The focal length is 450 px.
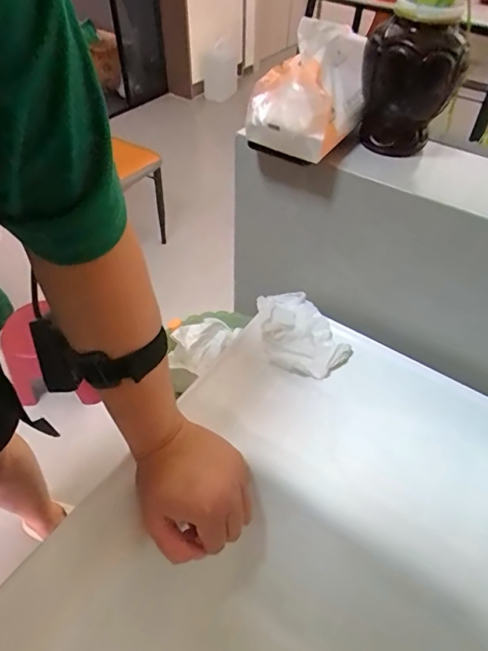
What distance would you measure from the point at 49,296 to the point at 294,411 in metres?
0.38

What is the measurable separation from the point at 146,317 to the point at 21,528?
1039 millimetres

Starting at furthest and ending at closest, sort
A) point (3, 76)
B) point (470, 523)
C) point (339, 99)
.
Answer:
point (470, 523)
point (339, 99)
point (3, 76)

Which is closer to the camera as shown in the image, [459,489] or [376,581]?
[376,581]

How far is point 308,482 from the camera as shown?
23.25 inches

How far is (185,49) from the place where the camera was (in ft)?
8.29

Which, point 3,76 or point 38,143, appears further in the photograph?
point 38,143

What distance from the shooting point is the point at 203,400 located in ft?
2.13

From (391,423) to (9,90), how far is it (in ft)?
1.65

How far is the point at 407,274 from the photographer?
0.52 m

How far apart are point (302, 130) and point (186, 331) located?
34.0 cm

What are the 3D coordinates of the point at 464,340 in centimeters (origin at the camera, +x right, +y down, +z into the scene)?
(26.0, 1.8, 52.7)

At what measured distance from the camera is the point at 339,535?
429 mm

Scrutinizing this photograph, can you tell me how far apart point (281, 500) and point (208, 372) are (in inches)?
9.71

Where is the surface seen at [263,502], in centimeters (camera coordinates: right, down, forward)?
(2.0, 18.1, 45.9)

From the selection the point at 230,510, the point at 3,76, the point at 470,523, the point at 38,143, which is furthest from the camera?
the point at 470,523

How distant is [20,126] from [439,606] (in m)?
0.47

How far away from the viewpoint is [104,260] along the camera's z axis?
31.1 centimetres

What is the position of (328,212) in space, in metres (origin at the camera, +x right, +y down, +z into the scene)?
(0.093, -0.125, 0.490)

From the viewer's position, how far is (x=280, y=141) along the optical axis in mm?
446

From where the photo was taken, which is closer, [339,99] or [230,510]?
[230,510]

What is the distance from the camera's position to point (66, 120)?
240 mm

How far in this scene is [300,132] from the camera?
1.401ft
